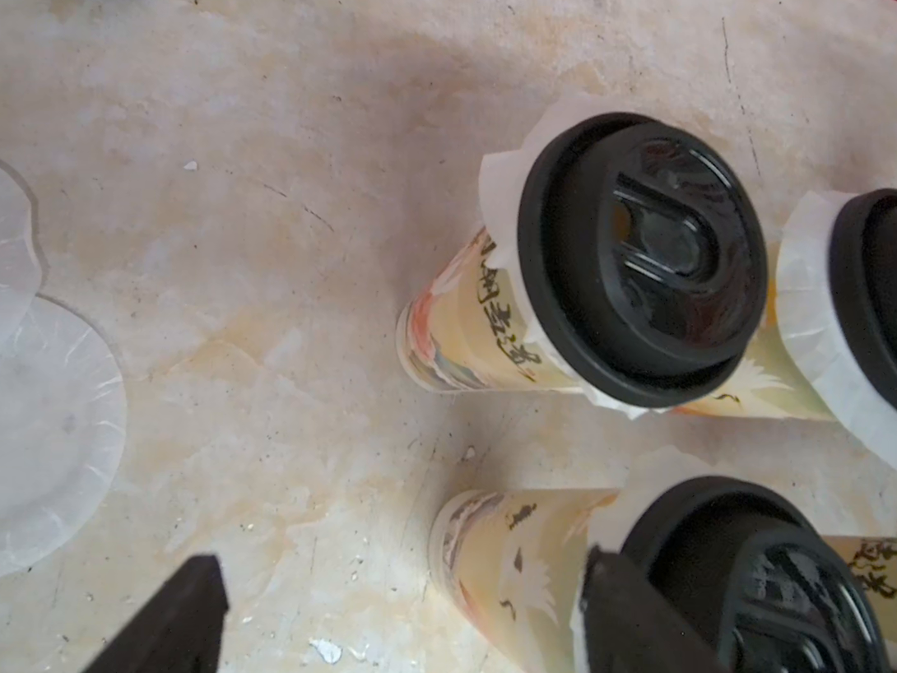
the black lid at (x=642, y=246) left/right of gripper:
Right
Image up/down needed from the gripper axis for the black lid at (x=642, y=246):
Up
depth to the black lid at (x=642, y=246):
16.4 centimetres
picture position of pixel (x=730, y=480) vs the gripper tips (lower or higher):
Higher
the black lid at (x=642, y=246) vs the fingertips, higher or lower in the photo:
Higher
